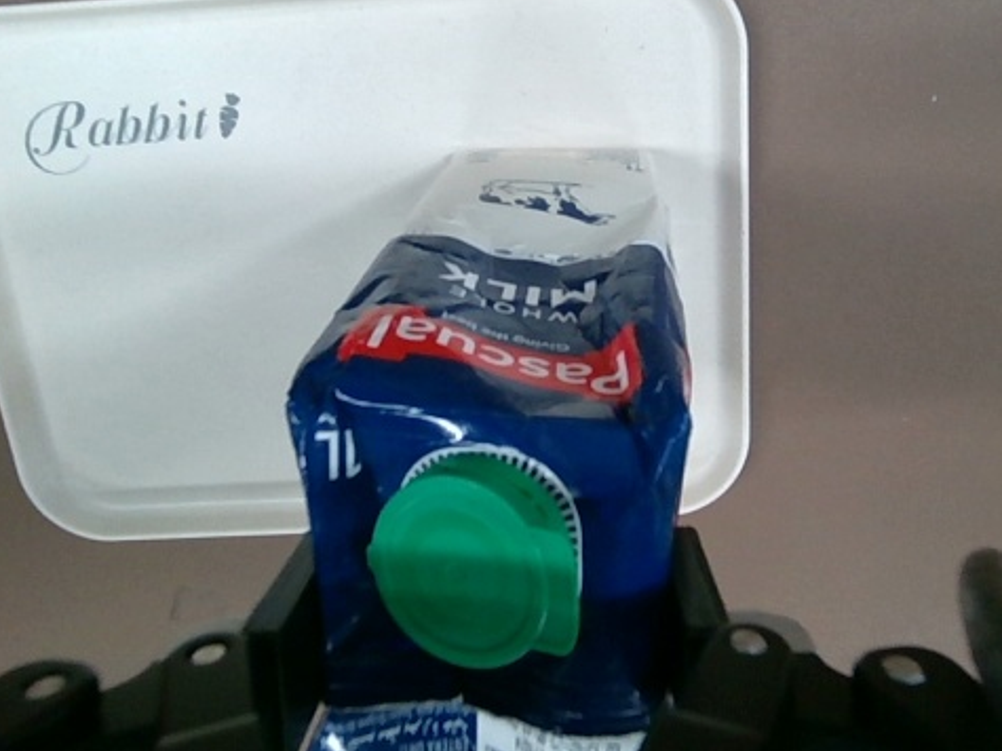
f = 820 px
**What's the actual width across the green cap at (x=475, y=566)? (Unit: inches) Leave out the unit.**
1.2

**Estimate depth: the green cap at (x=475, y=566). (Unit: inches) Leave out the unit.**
4.7

